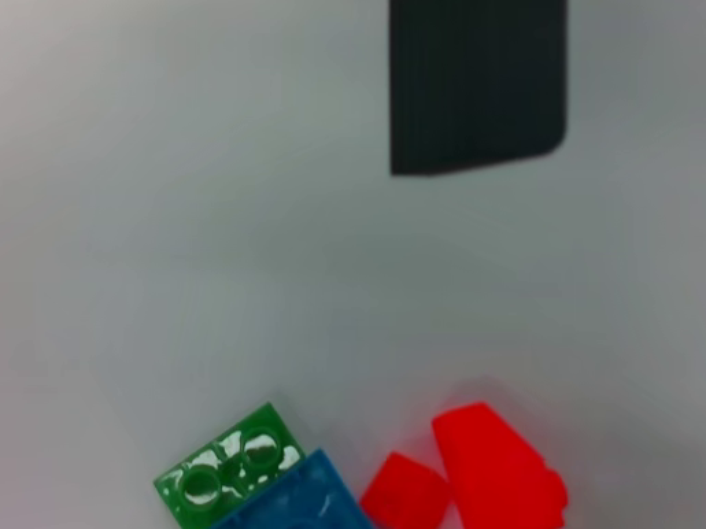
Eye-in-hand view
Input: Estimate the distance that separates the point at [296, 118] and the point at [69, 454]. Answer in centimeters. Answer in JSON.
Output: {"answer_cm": 10.1}
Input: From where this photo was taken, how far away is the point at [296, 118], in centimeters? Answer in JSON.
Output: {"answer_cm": 22.1}
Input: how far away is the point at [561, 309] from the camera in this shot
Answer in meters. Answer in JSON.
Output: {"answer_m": 0.216}
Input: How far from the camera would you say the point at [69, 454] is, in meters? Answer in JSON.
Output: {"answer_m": 0.193}
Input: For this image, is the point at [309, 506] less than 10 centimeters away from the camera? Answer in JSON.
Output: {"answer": false}
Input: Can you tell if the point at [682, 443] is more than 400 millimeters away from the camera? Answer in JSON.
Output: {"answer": false}
